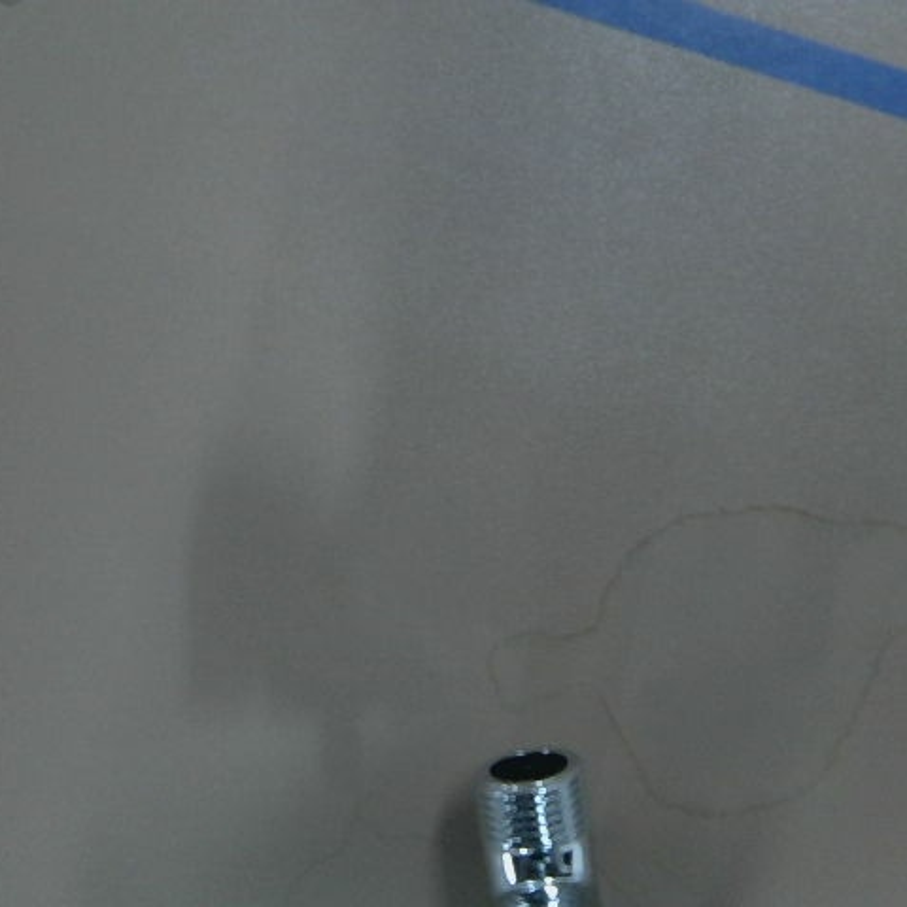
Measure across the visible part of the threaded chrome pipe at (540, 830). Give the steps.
Actual size ≈ 1.9 cm
Edge pixels: (483, 838), (586, 824)
Apparent size = sqrt((586 - 483)^2 + (838 - 824)^2) = 104 px
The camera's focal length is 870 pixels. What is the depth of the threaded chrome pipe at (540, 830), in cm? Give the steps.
Distance = focal length * actual size / apparent size = 870 * 1.9 / 104 = 15.9 cm
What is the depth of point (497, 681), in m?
0.189
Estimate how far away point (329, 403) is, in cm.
18.8
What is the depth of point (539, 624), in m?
0.189
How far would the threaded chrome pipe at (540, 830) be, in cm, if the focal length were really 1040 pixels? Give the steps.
Distance = focal length * actual size / apparent size = 1040 * 1.9 / 104 = 19.0 cm
